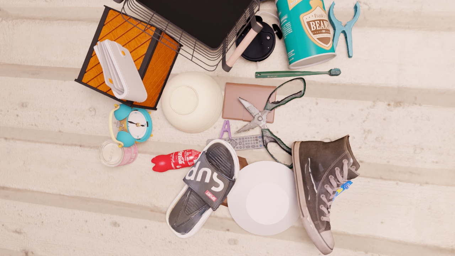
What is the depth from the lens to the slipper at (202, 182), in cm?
73.1
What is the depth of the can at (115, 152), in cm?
78.5
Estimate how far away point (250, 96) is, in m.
0.751
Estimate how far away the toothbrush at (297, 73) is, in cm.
73.5
